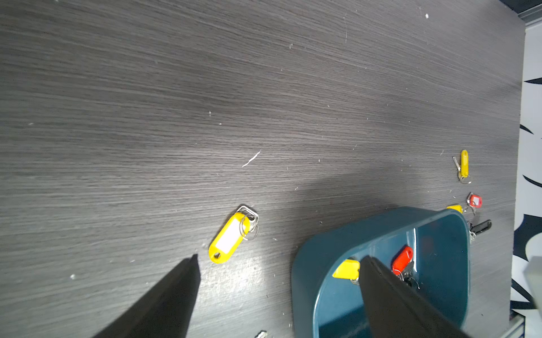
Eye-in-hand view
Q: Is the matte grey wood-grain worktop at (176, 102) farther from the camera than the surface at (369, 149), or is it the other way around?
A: The surface at (369, 149) is farther.
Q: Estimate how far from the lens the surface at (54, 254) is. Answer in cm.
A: 13.6 cm or so.
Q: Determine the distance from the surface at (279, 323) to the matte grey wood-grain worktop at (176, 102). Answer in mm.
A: 240 mm or so.
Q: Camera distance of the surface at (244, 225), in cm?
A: Depth: 18.7 cm.
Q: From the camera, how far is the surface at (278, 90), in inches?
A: About 8.0 in.
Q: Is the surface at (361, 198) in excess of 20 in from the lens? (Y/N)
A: N
